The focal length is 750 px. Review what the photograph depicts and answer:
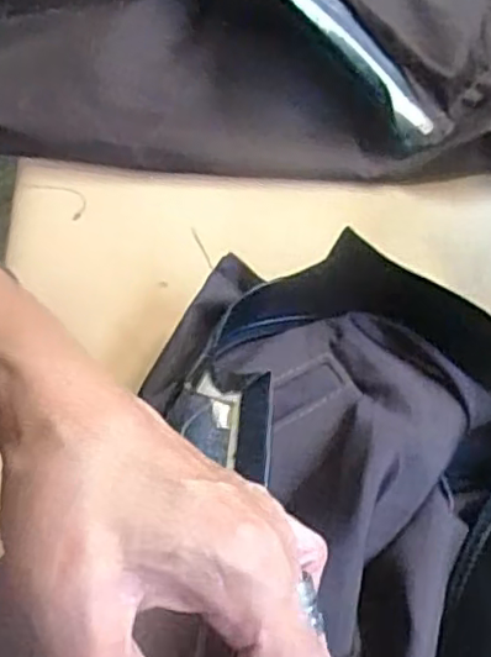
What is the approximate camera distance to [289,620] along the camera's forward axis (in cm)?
18.1

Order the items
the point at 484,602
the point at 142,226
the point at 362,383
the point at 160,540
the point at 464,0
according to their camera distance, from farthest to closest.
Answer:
1. the point at 464,0
2. the point at 142,226
3. the point at 362,383
4. the point at 484,602
5. the point at 160,540

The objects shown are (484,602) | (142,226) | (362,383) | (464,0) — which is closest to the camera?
(484,602)

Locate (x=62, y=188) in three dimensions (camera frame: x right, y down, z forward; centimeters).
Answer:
(-11.9, -9.2, 49.3)

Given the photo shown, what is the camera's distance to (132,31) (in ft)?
1.84

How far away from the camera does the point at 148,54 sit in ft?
1.80

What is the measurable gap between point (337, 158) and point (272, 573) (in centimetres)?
35.2

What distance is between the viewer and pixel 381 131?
1.599ft

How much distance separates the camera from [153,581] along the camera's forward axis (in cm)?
18.0

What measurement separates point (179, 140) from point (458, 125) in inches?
7.39

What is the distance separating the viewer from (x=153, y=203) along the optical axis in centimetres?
47.7

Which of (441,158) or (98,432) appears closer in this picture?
(98,432)

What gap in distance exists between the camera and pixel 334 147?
1.607 ft

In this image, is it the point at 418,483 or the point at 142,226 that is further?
the point at 142,226

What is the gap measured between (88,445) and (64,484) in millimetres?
12

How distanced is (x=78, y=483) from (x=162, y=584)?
1.21 inches

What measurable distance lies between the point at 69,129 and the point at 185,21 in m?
0.15

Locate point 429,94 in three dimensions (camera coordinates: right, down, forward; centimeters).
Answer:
(12.7, -16.1, 50.2)

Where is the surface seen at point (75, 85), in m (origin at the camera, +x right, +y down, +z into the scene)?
(-0.117, -0.168, 0.518)

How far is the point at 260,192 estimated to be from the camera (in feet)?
1.55

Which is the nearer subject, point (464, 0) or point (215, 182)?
point (215, 182)

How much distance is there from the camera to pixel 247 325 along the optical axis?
38.8cm

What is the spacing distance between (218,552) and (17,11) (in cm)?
54.2
